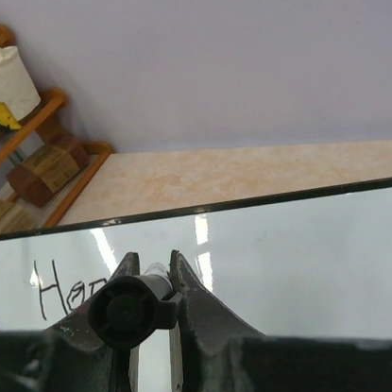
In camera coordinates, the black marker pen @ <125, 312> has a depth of 3.2 inches.
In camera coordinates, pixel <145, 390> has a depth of 10.1 inches.
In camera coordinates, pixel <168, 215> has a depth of 10.2 inches.
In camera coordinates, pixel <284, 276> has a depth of 9.1 inches.
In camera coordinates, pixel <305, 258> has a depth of 9.0 inches.
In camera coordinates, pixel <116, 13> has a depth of 22.3 inches.
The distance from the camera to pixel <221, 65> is 22.7 inches.
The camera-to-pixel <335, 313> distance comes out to 8.7 inches.
